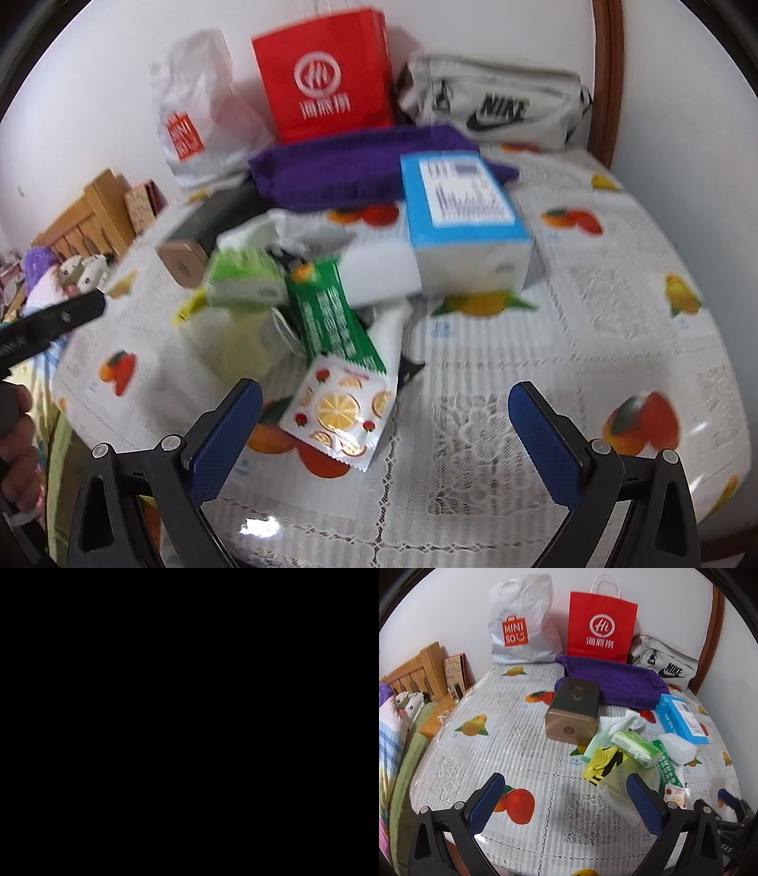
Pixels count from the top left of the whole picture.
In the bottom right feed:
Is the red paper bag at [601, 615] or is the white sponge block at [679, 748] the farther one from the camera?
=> the red paper bag
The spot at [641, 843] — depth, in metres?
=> 0.14 metres
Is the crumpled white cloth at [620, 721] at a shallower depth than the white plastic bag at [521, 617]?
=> yes
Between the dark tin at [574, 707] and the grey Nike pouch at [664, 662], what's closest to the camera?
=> the dark tin
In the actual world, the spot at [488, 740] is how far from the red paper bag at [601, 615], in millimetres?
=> 487 millimetres
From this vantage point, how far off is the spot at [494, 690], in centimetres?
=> 35 centimetres
